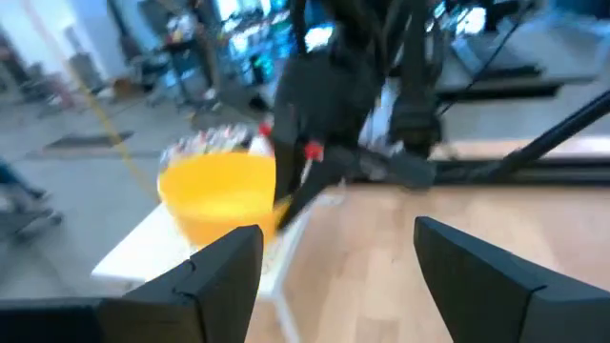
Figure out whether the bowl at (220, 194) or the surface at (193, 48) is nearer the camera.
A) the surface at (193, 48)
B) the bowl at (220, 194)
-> B
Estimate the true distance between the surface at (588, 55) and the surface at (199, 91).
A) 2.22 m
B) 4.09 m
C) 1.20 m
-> B
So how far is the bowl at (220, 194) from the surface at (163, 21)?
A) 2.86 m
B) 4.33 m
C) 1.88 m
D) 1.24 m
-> B
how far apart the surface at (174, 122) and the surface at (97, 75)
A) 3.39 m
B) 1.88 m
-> B
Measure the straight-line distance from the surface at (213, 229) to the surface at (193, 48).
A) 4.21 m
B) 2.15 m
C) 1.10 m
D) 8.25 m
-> A
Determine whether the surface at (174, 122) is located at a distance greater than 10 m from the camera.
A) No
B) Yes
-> A
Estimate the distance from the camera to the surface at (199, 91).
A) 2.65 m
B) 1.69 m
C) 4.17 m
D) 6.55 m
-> C
